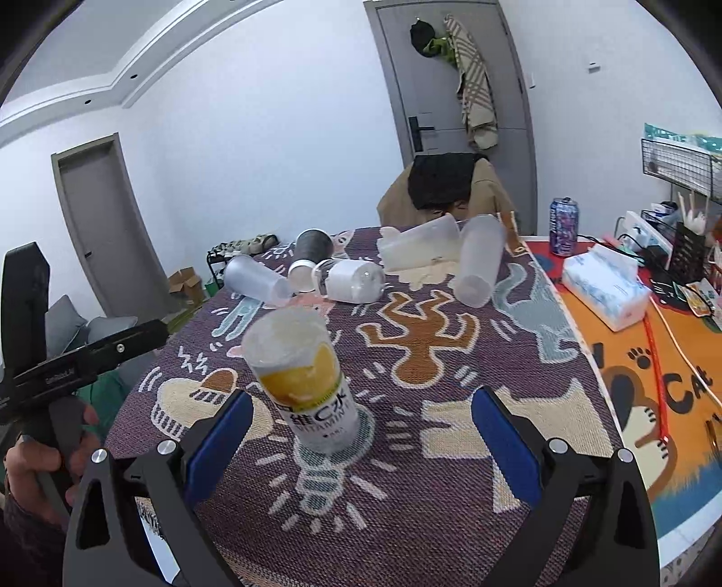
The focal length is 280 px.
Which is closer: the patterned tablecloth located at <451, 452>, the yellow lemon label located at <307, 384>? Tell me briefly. Should be the yellow lemon label.
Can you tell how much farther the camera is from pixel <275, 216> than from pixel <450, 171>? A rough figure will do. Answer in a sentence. It's 105 centimetres deeper.
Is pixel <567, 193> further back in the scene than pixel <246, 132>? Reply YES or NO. NO
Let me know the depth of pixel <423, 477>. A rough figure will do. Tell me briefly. Depth: 20 centimetres.
